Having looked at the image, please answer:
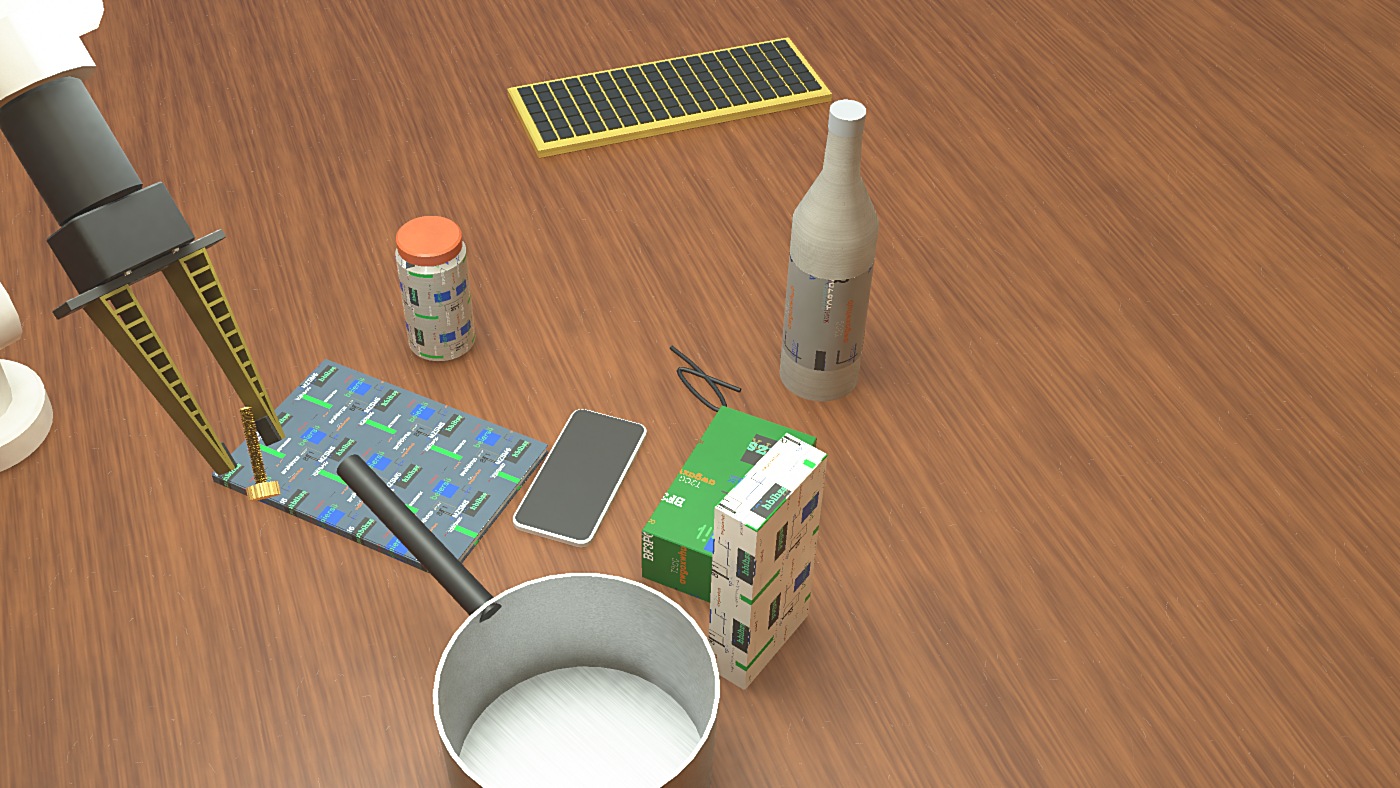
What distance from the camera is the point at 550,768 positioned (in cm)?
114.1

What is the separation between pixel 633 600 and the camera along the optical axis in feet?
3.741

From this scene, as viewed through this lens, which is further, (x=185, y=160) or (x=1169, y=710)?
(x=185, y=160)

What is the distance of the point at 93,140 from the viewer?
0.862 meters

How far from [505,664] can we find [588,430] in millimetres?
285

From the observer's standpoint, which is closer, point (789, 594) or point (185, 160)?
point (789, 594)

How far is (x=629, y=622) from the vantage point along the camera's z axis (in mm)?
1160

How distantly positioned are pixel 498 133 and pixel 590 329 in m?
0.352

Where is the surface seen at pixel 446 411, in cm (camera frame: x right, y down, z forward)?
(-23.4, 1.6, 139.8)

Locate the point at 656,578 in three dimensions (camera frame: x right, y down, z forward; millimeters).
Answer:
(-36, 154, 1270)

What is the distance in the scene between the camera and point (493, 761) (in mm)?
1144

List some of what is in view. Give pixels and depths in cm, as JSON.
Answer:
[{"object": "bolt", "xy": [256, 460], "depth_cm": 91.2}, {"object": "box", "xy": [764, 558], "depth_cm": 110.1}]

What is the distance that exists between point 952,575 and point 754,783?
266mm

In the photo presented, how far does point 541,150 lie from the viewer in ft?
5.545

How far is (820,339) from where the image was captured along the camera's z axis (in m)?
1.379

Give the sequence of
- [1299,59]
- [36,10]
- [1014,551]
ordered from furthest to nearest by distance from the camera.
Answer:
[1299,59]
[1014,551]
[36,10]

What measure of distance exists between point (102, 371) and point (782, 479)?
718mm

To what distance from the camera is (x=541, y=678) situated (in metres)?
1.199
